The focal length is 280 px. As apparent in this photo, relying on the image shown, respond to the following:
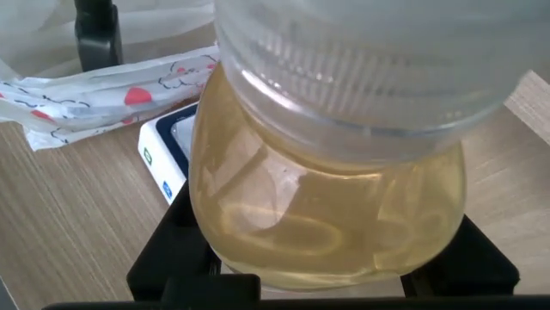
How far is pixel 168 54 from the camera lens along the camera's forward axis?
1.347 ft

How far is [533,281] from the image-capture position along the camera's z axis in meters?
0.39

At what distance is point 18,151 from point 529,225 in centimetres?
61.7

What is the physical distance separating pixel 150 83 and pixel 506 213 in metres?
0.48

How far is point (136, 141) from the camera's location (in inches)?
13.26

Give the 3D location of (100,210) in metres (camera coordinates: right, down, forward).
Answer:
(-0.181, 0.058, 0.288)

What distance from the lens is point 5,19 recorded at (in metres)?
0.31

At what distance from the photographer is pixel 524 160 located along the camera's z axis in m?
0.34

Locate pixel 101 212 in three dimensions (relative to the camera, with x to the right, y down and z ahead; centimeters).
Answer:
(-17.9, 6.0, 28.7)

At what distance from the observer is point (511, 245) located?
0.39 metres

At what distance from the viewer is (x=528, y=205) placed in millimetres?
356

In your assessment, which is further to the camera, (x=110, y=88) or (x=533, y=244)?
(x=533, y=244)

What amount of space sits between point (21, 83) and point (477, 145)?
0.52 m

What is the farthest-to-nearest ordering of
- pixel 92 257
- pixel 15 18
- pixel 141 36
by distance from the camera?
pixel 141 36
pixel 15 18
pixel 92 257

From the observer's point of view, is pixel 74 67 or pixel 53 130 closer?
pixel 53 130

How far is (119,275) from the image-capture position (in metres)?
0.27

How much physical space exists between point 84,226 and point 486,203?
0.51 metres

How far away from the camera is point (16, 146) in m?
0.29

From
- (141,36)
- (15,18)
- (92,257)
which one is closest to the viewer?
(92,257)

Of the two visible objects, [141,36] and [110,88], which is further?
[141,36]

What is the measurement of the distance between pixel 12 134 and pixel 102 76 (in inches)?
4.77

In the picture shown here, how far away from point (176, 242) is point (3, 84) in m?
0.30

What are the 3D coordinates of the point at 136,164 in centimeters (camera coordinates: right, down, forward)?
(-16.2, 1.2, 32.5)
